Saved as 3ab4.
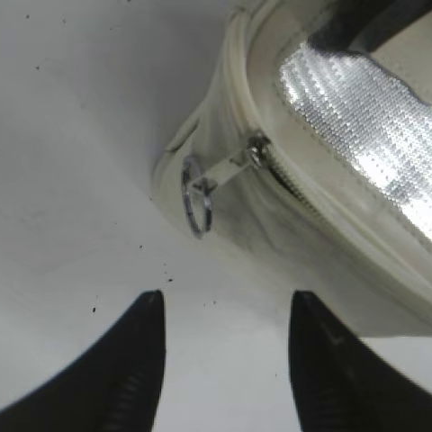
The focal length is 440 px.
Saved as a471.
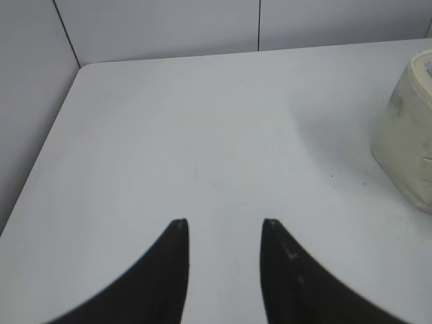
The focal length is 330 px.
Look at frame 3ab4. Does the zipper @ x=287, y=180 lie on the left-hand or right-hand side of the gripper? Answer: For the zipper @ x=287, y=180, it's right.
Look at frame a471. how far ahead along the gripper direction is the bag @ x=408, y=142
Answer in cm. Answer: 26.0 centimetres in the pointing direction.
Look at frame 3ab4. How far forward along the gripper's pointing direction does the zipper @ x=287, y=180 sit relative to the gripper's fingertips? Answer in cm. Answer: Approx. 2.5 centimetres.
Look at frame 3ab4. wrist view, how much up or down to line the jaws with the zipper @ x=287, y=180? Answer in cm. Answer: Around 3.5 centimetres up, I think.
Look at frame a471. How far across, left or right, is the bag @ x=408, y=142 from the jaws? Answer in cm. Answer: I'd say 21.3 centimetres to the right.
